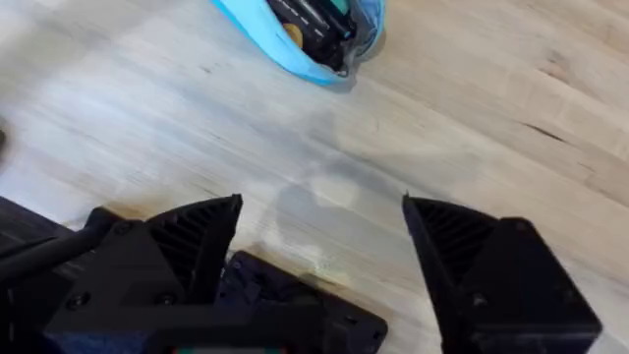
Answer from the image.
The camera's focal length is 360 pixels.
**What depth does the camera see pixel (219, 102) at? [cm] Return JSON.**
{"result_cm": 40.9}

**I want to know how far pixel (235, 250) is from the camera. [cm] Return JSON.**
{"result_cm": 42.3}

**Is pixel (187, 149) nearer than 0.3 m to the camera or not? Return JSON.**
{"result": false}

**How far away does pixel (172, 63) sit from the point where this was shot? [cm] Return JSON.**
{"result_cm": 40.6}

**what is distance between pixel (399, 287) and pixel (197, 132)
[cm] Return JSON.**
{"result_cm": 29.7}

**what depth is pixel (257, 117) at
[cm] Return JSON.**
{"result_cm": 41.0}

